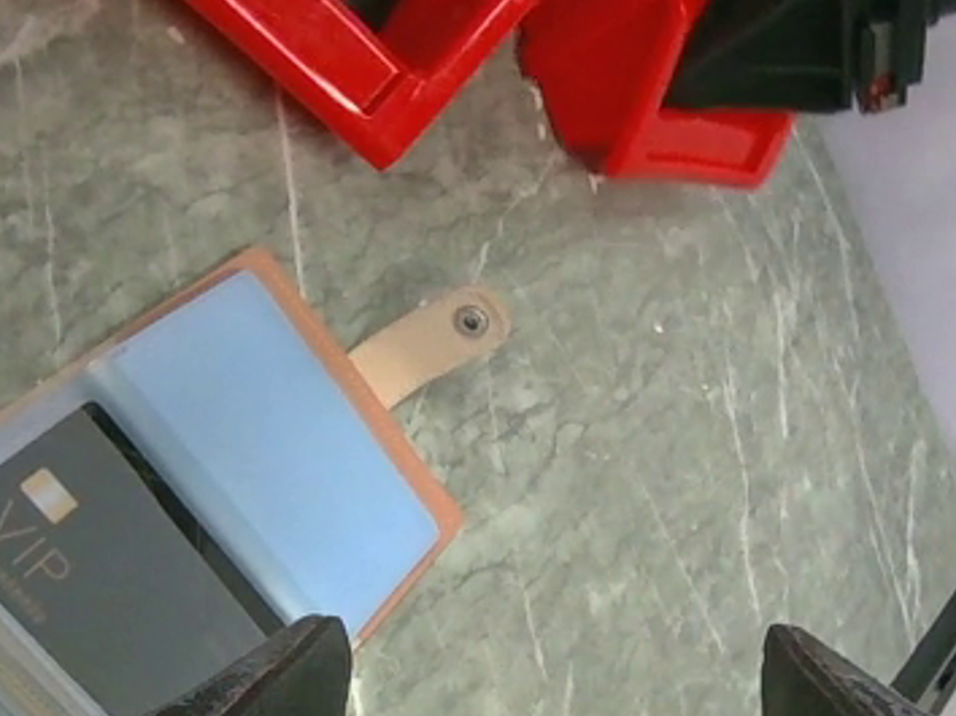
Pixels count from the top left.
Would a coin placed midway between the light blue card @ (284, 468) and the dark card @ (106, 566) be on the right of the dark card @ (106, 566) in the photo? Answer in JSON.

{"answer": "yes"}

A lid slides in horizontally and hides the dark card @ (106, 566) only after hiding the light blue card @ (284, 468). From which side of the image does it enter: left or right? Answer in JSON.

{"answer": "right"}

